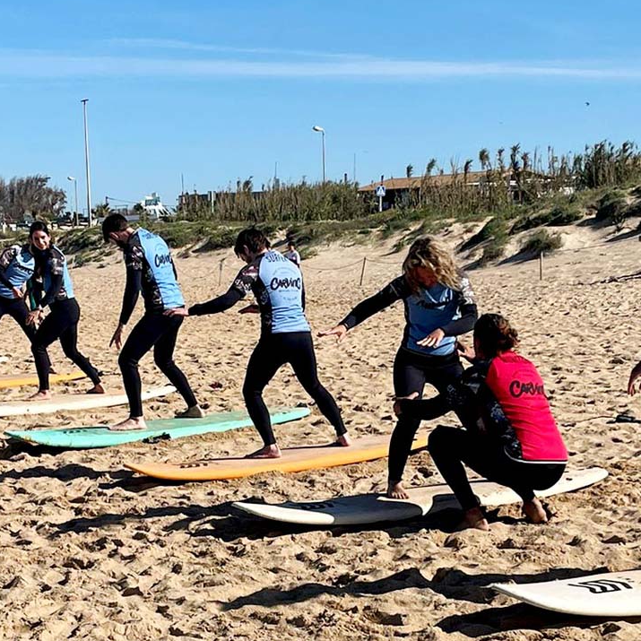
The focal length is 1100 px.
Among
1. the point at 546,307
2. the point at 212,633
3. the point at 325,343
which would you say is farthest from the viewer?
the point at 546,307

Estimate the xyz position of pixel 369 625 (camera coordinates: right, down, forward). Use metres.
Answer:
(0.23, 1.41, 5.00)

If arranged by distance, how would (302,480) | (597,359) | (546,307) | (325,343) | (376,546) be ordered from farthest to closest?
(546,307)
(325,343)
(597,359)
(302,480)
(376,546)

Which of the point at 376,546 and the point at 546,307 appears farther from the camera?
the point at 546,307

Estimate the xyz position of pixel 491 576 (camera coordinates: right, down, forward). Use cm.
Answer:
(87, 130, 550)

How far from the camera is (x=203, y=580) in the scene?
581 centimetres

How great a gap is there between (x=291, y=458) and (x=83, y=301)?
66.5ft

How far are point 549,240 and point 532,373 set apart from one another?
2027 cm

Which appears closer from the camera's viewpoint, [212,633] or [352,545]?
[212,633]

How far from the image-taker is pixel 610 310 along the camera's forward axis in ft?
53.5

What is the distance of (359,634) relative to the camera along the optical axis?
4919mm

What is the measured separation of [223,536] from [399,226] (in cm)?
2595

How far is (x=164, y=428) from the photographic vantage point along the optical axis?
925 centimetres

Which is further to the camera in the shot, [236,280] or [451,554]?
[236,280]

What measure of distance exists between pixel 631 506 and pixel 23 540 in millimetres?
3719

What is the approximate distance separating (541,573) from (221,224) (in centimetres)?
3443

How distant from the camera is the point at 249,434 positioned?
9481 mm

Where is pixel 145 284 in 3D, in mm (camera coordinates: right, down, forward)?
(-1391, -284, 8762)

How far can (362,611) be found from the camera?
5185 millimetres

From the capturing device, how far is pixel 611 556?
5634 millimetres

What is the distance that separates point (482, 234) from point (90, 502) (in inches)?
848

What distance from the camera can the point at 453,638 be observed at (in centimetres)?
478

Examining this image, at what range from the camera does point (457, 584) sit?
544 centimetres
